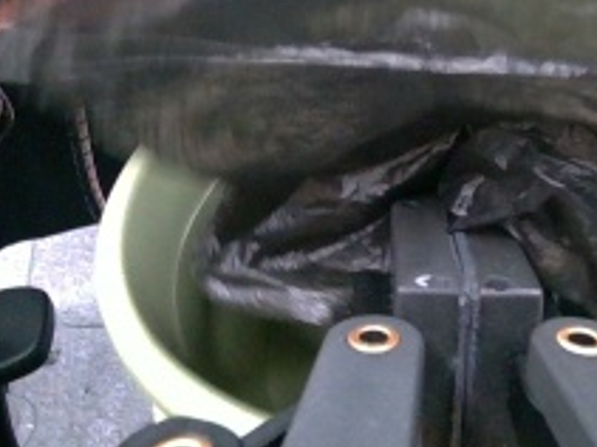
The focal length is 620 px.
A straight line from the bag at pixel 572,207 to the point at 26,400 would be 147 cm long.
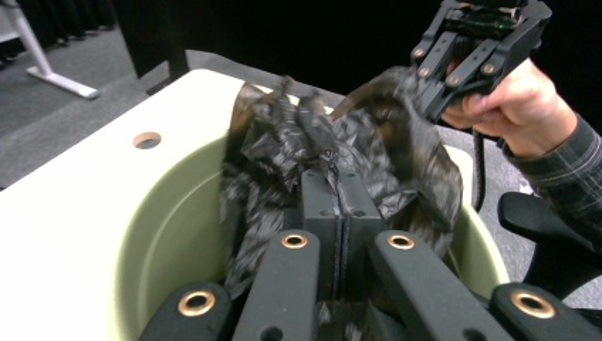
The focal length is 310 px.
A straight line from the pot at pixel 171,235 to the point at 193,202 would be 3 cm long.
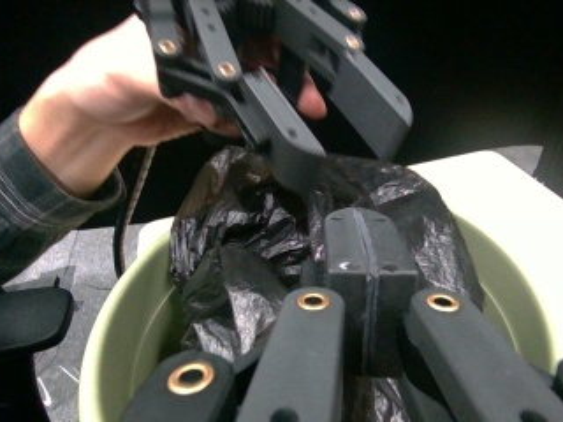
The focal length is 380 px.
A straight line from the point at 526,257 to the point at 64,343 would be 135 cm long.
